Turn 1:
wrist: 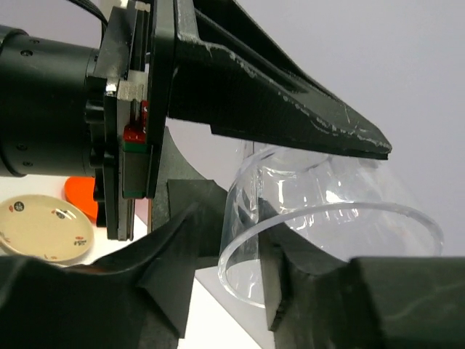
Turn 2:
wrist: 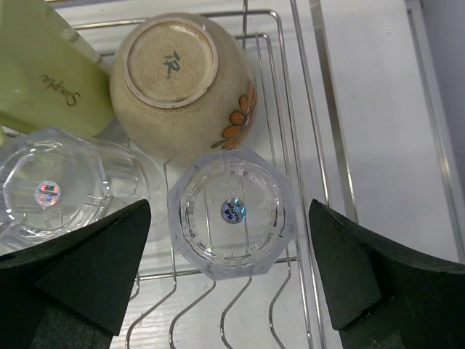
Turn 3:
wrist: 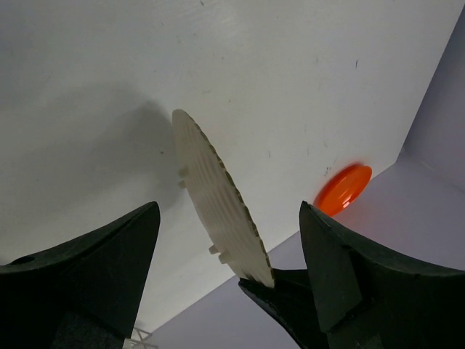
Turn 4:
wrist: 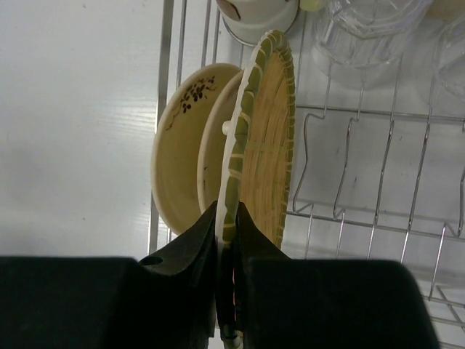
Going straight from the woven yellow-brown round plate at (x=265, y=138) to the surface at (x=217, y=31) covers 19 centimeters.
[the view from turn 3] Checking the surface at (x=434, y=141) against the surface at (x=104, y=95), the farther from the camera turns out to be the surface at (x=434, y=141).
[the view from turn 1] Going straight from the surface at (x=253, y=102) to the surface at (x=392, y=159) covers 47 centimeters.
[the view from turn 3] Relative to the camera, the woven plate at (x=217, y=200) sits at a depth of 18 centimeters.
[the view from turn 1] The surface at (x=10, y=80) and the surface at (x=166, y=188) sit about 9 centimeters from each other.
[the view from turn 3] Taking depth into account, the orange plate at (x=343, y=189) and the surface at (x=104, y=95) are 52 centimeters apart.
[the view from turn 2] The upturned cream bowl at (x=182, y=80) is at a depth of 17 centimeters.
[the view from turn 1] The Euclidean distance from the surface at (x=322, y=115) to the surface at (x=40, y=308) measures 8 centimeters.
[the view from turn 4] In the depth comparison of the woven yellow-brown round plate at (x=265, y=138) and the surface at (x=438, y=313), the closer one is the woven yellow-brown round plate at (x=265, y=138).
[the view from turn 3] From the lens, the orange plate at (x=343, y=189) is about 62 centimeters away.
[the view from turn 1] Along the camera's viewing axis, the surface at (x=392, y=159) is 47 centimeters out.
